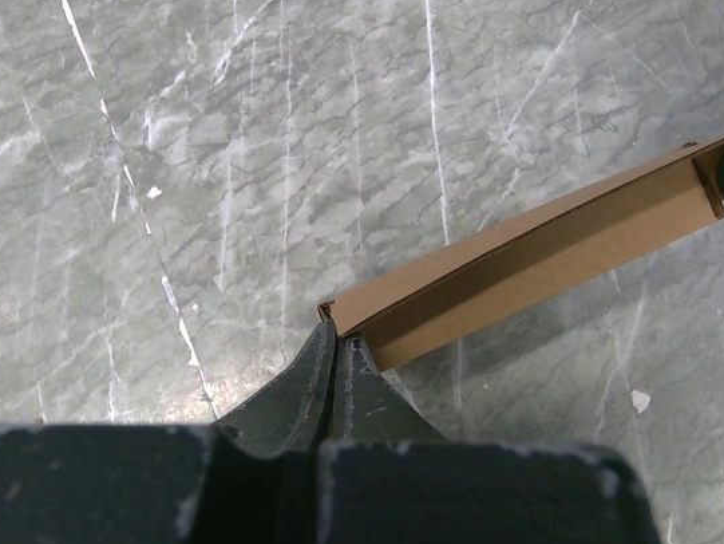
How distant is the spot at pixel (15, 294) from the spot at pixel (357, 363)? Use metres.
0.203
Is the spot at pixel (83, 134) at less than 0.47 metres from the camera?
Yes
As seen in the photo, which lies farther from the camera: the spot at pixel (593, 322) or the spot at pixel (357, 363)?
spot at pixel (593, 322)
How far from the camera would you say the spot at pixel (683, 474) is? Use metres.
0.221
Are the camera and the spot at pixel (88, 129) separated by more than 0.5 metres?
No
